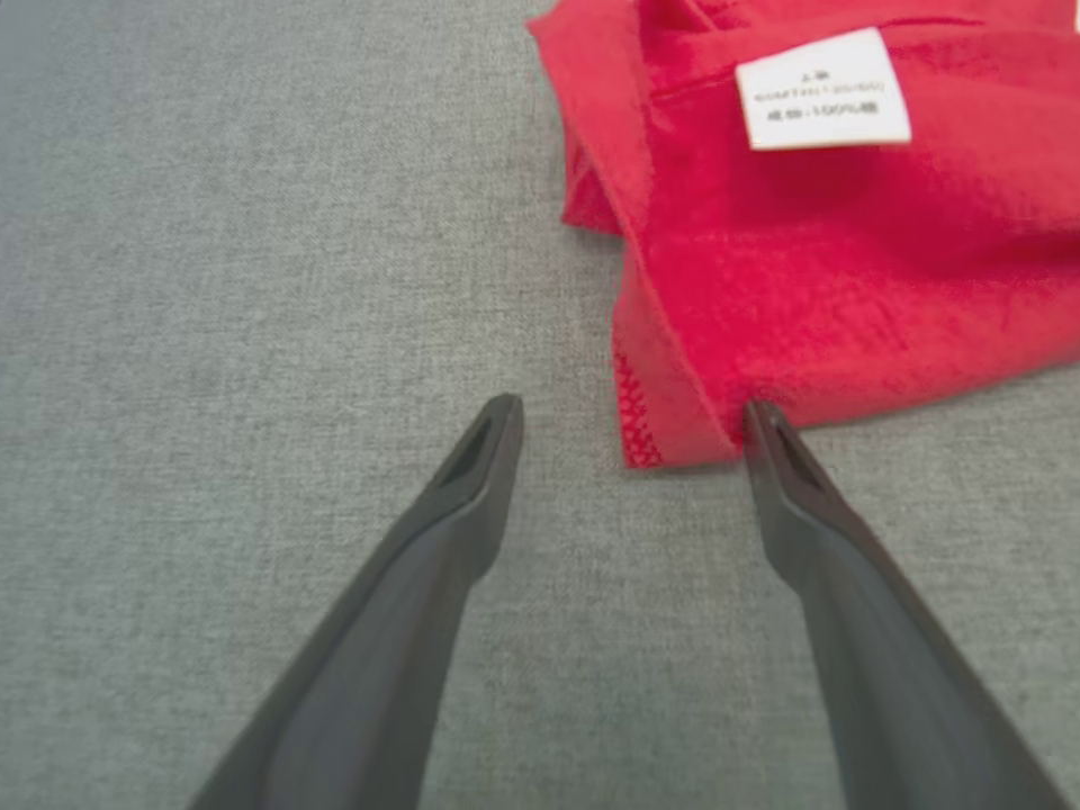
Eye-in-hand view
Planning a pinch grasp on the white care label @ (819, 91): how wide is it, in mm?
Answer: Approx. 27 millimetres
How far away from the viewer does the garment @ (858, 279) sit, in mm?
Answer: Approx. 109 millimetres
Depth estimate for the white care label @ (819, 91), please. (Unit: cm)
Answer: Approx. 9.6 centimetres
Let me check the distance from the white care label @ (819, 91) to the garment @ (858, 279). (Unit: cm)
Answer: Approx. 3.6 centimetres
